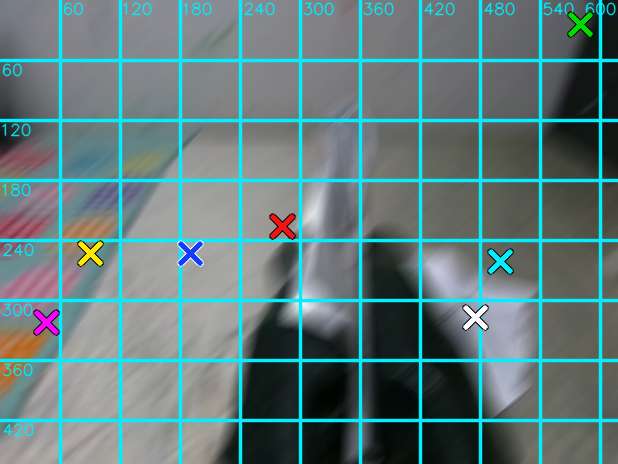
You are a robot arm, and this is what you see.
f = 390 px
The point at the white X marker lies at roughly 114 millimeters from the camera.
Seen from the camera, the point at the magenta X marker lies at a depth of 638 millimeters.
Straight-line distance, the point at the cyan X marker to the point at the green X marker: 849 millimeters.
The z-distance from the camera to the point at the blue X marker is 786 millimeters.
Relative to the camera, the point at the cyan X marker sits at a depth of 769 millimeters.
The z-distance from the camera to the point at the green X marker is 1133 millimeters.
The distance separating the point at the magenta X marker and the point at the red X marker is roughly 456 millimeters.
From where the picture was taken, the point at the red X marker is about 861 millimeters away.
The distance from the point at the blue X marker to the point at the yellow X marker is 199 millimeters.
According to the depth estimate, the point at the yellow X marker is 783 millimeters from the camera.
